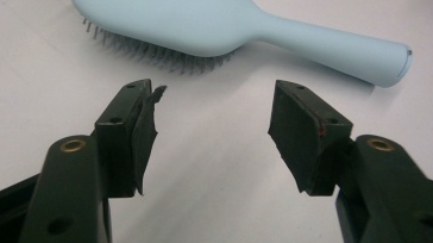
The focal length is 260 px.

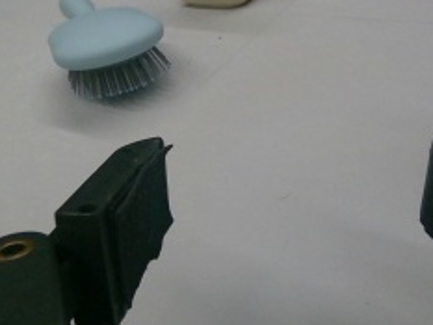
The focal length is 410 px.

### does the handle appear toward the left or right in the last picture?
left

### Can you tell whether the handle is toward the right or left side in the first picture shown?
right

